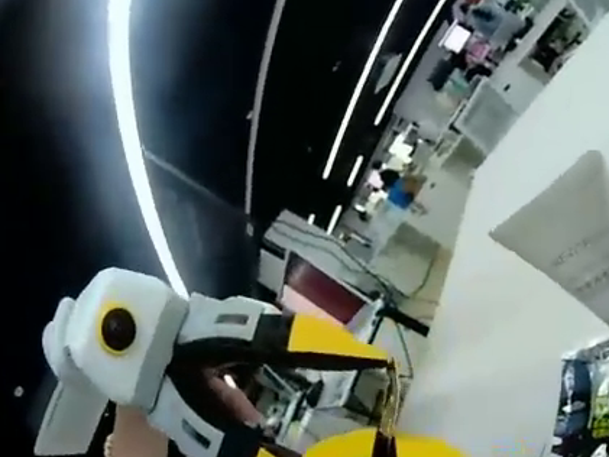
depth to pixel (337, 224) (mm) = 5497
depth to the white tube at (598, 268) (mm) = 74
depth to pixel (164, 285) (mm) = 168
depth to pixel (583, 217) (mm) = 71
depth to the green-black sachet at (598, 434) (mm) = 104
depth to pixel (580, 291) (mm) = 85
